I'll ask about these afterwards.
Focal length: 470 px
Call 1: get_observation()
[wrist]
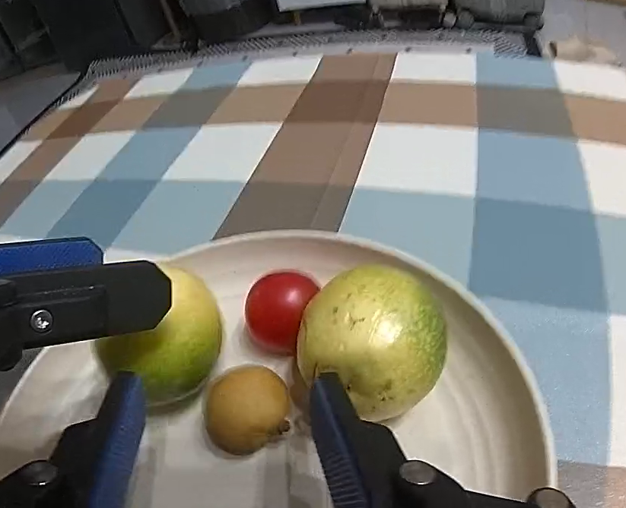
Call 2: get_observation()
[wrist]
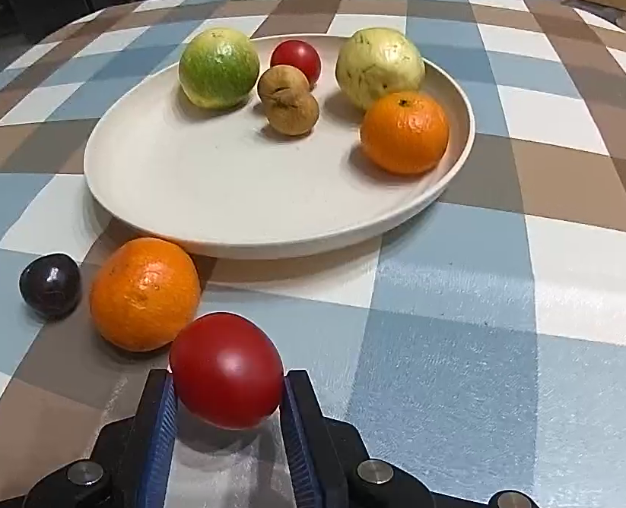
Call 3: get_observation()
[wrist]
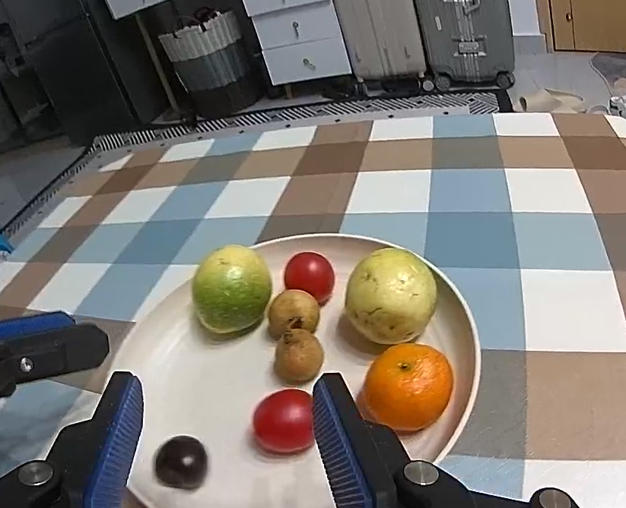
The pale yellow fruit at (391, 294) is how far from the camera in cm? 22.0 centimetres.
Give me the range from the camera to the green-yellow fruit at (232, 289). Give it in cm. 25.5 centimetres.
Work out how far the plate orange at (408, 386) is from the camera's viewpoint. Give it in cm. 18.9 centimetres.
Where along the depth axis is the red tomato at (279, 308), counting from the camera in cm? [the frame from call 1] 16.4 centimetres.
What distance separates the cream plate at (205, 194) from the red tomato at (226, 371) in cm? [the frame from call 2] 12.7 centimetres.
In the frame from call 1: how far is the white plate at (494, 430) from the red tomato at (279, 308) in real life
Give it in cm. 8.6 centimetres.
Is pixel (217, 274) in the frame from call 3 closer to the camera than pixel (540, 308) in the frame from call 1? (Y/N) N.
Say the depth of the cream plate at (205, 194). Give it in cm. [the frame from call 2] 21.9 centimetres.
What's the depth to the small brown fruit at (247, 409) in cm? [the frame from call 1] 14.2 centimetres.
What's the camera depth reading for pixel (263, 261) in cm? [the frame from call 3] 27.5 centimetres.
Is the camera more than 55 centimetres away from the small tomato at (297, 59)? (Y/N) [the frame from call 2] N.
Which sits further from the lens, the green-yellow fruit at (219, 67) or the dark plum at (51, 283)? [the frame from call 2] The green-yellow fruit.
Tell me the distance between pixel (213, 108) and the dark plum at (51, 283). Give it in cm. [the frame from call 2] 14.5 centimetres.
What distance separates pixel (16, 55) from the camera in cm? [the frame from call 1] 219.7 centimetres.
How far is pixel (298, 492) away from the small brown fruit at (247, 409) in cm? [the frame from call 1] 3.4 centimetres.
